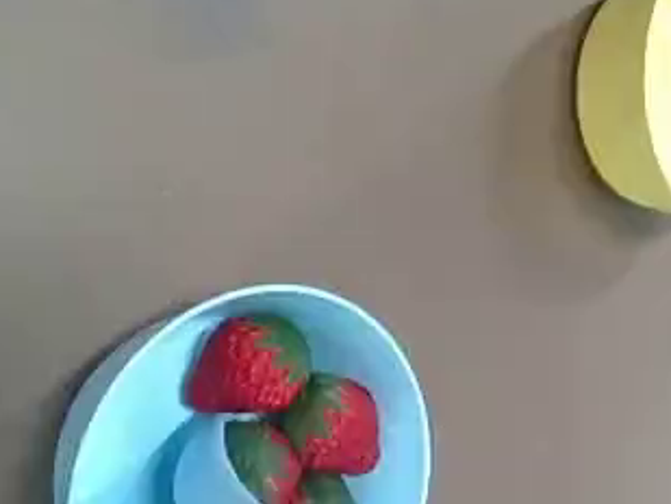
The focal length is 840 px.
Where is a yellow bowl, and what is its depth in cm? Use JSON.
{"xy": [617, 98], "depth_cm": 33.8}
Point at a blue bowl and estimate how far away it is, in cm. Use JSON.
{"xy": [129, 479], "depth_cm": 25.4}
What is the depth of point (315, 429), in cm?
25.6
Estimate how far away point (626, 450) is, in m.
0.419
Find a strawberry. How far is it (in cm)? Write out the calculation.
Location: (248, 366)
Opposite edges: (192, 363), (311, 363)
Apparent size = 311 - 192 = 119 px
Actual size ≈ 3.5 cm
Distance = focal length · actual size / apparent size = 840 · 3.5 / 119 = 24.7 cm
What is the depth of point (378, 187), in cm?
30.7
